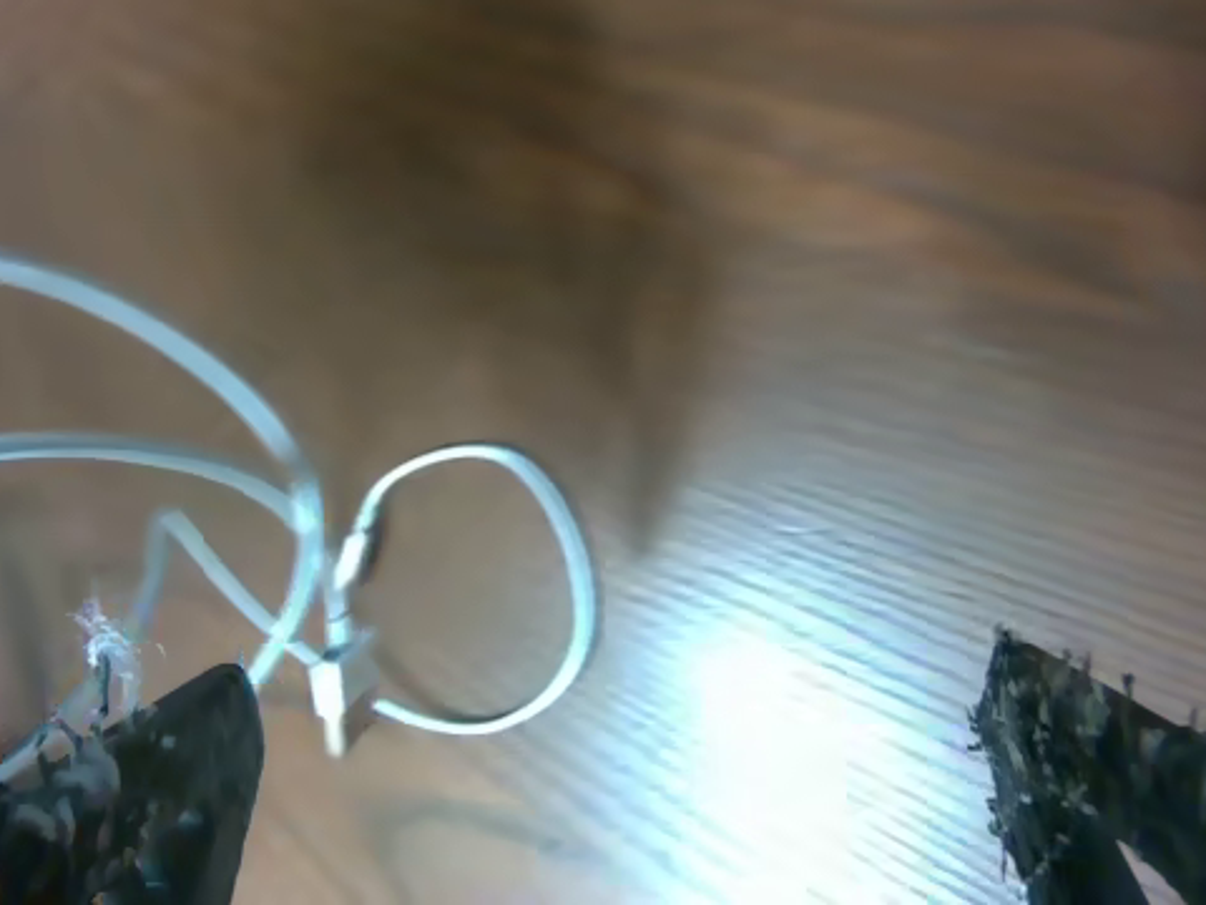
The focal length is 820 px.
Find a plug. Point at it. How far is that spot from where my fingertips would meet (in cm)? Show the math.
Where the fingertips would meet: pixel (596, 748), depth: about 9.5 cm
Plug: pixel (345, 677), depth: about 28.5 cm
Forward = object depth - fingertip depth = 28.5 - 9.5 = 19.0 cm
Right of the fingertips: about -8.8 cm
Down from the fingertips: about 4.5 cm
Distance = sqrt(forward^2 + right^2 + down^2) = sqrt(19.0^2 + (-8.8)^2 + 4.5^2) = 21.4 cm
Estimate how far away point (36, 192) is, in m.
0.367
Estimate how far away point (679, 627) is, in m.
0.215
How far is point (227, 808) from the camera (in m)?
0.088
